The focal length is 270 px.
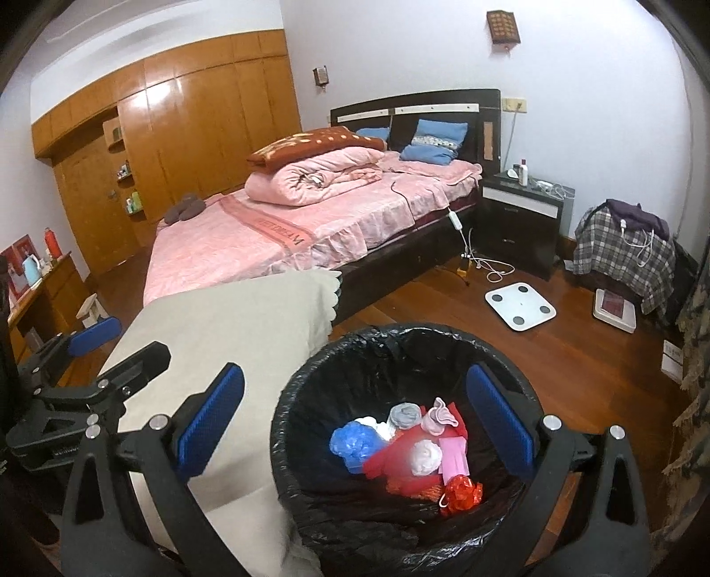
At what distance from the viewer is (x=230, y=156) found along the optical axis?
2.796 m

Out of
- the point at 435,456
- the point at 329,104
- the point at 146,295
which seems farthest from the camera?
the point at 329,104

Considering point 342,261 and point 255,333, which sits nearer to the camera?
point 255,333

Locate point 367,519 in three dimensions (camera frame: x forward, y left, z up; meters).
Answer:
(0.211, -0.012, -0.240)

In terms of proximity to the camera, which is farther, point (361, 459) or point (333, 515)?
point (361, 459)

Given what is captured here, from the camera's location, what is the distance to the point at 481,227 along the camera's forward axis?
1435 millimetres

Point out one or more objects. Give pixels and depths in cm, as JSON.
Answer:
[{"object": "black bag", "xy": [306, 381], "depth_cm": 34.1}, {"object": "blue plastic wad", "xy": [353, 446], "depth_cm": 34.1}]

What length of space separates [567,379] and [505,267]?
78.9 centimetres

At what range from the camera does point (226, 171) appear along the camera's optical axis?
284.9 cm

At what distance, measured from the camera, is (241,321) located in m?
0.521

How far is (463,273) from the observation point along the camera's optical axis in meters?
1.389

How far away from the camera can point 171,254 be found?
1106mm

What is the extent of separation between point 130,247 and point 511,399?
4126 mm

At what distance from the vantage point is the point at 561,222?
3.372 feet

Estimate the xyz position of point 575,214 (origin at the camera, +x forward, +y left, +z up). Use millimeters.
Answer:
(1165, -1295, 454)

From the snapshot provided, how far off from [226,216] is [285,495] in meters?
1.538

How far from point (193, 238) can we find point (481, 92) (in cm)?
191.5

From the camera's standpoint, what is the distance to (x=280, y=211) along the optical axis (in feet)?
4.203
